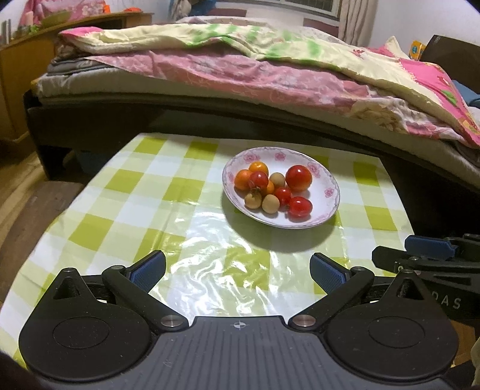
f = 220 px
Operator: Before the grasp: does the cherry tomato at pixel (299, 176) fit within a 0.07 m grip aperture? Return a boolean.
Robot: True
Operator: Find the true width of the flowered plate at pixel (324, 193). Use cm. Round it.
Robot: 18 cm
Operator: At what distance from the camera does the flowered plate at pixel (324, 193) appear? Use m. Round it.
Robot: 0.34 m
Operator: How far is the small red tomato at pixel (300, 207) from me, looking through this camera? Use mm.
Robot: 300 mm
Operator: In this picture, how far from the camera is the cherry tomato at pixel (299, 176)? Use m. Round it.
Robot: 0.33 m
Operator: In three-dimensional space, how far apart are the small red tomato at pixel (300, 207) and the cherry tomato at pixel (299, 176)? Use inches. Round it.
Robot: 2 in
